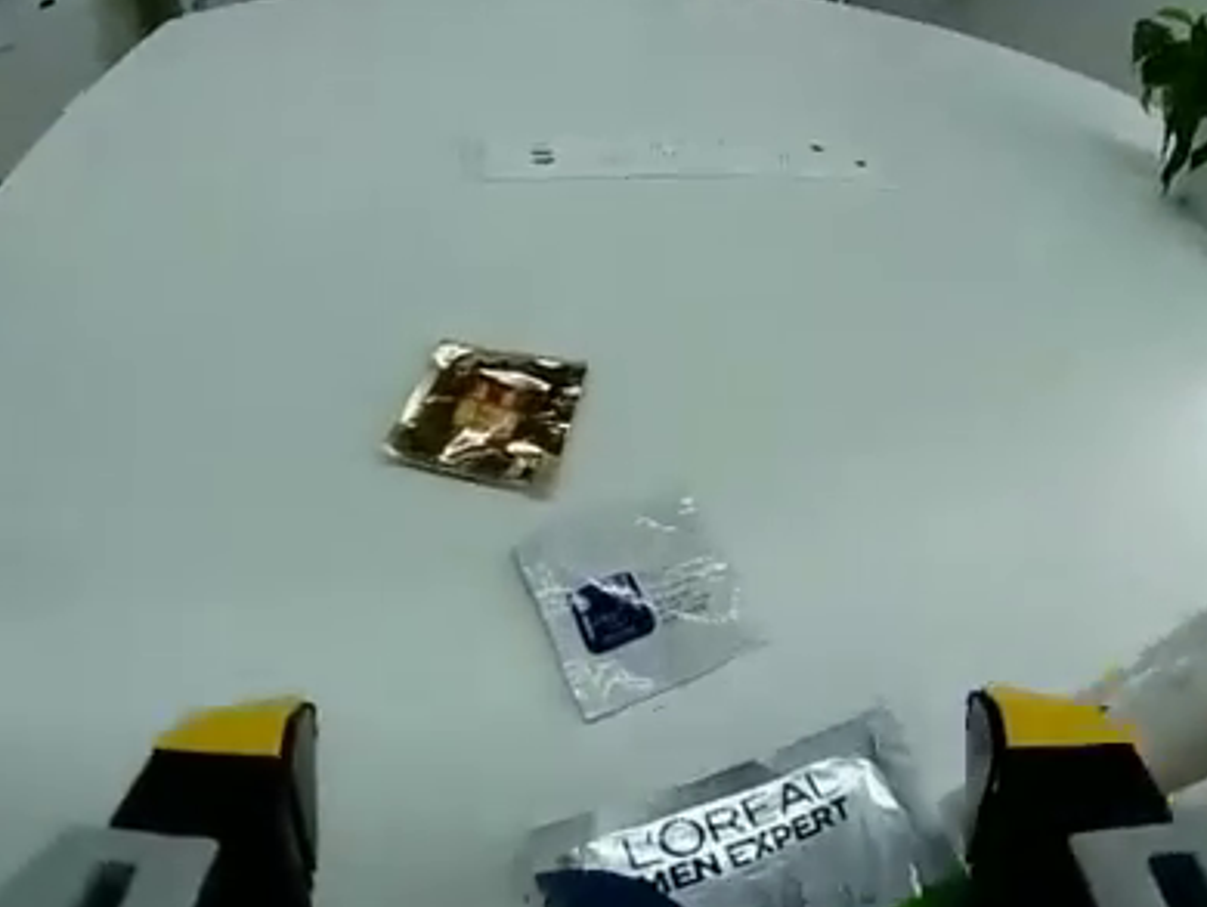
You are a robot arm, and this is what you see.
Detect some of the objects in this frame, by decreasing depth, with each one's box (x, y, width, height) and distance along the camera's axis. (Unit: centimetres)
white plastic strip: [477, 136, 405, 47]; 38.2 cm
gold foil sachet: [384, 341, 204, 151]; 24.6 cm
clear plastic bag: [514, 498, 244, 223]; 20.4 cm

